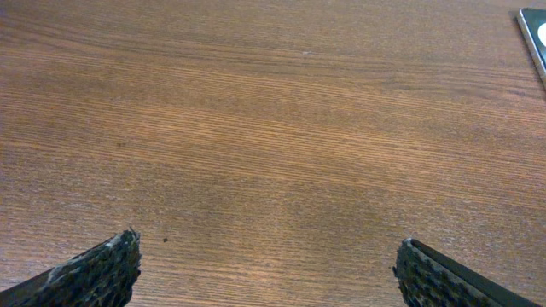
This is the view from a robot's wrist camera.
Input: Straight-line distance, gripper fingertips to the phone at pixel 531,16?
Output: 39.0 cm
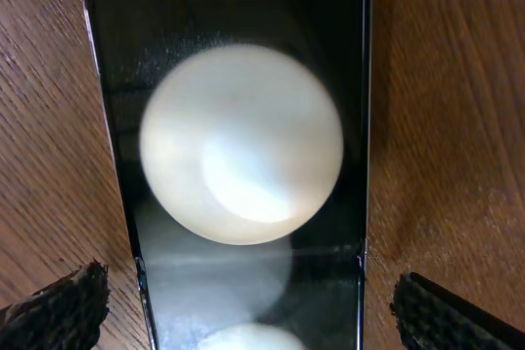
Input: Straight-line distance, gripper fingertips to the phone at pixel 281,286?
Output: 1.0 cm
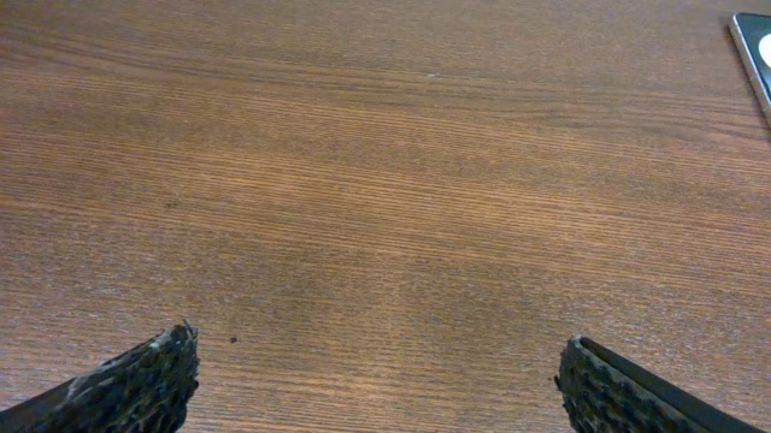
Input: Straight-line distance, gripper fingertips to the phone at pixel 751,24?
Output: 39.1 cm
